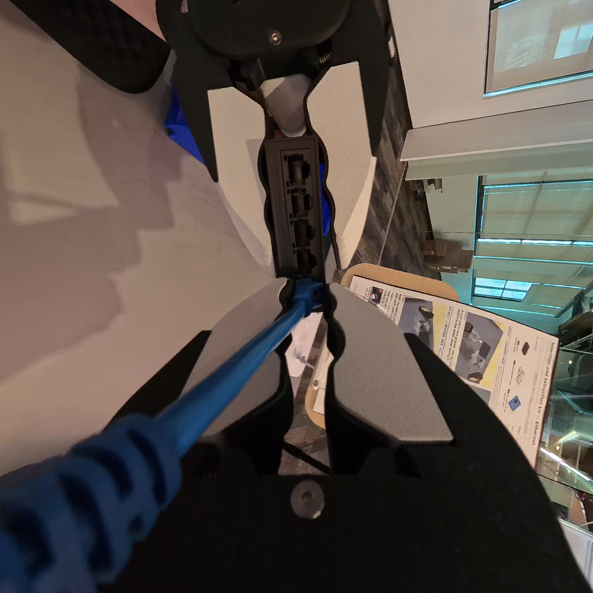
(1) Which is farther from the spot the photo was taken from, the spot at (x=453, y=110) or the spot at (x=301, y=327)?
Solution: the spot at (x=453, y=110)
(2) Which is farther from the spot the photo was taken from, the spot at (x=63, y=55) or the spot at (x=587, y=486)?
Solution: the spot at (x=587, y=486)
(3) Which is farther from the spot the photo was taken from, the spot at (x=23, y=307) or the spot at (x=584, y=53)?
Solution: the spot at (x=584, y=53)
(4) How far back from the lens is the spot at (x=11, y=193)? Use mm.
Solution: 276 millimetres
